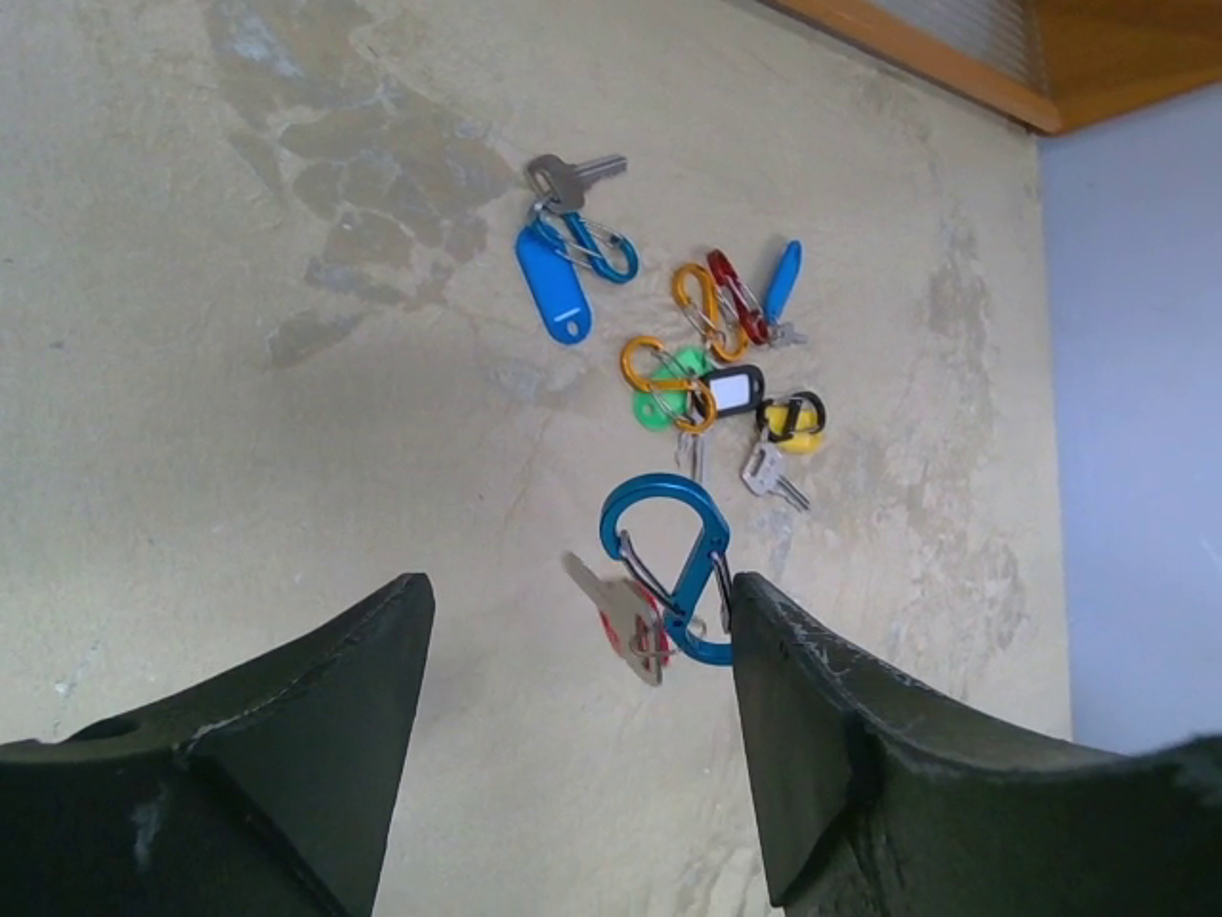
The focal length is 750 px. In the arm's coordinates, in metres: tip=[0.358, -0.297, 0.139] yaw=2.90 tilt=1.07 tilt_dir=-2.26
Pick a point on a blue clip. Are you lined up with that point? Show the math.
Blue clip: at (711, 545)
Going straight down, the gripper lands at: (361, 564)
Error right in the picture ≈ 0.013 m
Error up in the picture ≈ 0.009 m
Picture right, in the arm's axes = (cos(yaw), sin(yaw)) = (cos(2.90), sin(2.90)) = (-0.971, 0.239)
Picture up, in the arm's axes = (-sin(yaw), cos(yaw)) = (-0.239, -0.971)
Move = error right × picture right + error up × picture up = 0.013 × (-0.971, 0.239) + 0.009 × (-0.239, -0.971) = (-0.015, -0.006) m
Goal = tip + move = (0.358, -0.297) + (-0.015, -0.006) = (0.343, -0.303) m
Distance to move = √((-0.015)² + (-0.006)²) = 0.016 m
Lined up (within 0.02 m)? 0.016 < 0.02, so yes
